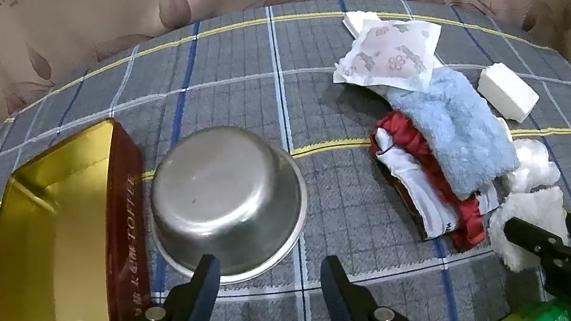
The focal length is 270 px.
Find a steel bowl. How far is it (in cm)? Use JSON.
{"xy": [227, 194], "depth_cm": 17.0}
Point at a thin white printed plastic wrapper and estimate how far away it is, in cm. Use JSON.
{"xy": [394, 53], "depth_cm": 18.6}
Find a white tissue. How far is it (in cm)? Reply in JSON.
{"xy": [493, 81], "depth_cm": 20.8}
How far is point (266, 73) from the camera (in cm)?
28.2
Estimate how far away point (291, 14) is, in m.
0.320
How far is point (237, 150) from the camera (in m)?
0.184
